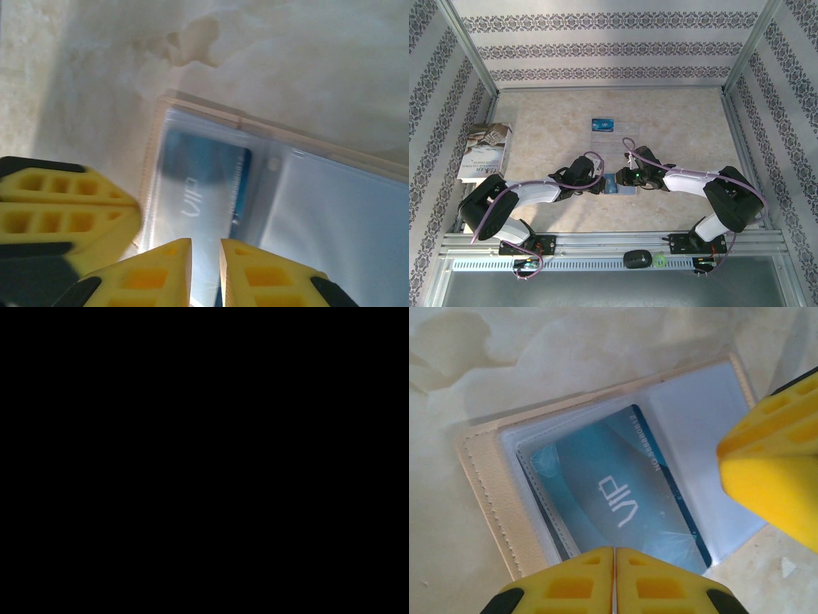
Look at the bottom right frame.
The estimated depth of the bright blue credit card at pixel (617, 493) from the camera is 11.5 cm.
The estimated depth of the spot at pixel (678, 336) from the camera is 15.7 cm.
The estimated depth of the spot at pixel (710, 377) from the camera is 16.3 cm.
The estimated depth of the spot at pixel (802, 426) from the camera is 8.2 cm.
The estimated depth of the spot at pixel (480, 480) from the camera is 10.3 cm.
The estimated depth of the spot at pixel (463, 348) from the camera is 10.7 cm.
